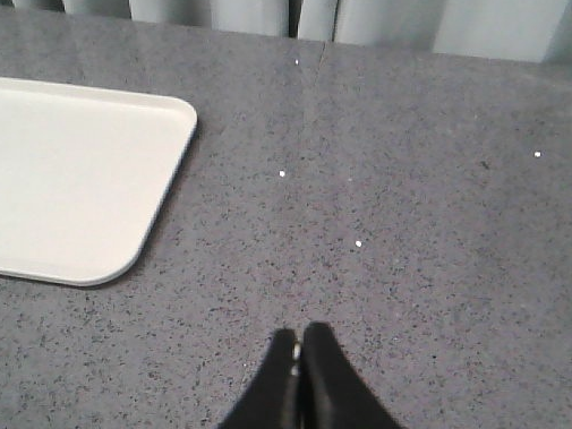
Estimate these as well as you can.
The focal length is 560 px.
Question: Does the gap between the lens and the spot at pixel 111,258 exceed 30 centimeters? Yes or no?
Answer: yes

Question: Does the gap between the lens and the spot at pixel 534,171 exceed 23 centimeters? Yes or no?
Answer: yes

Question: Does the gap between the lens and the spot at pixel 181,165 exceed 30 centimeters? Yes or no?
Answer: yes

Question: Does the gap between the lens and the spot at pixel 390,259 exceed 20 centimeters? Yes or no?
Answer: yes

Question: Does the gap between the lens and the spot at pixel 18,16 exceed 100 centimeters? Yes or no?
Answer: no

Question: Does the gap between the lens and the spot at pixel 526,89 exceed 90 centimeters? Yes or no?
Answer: no

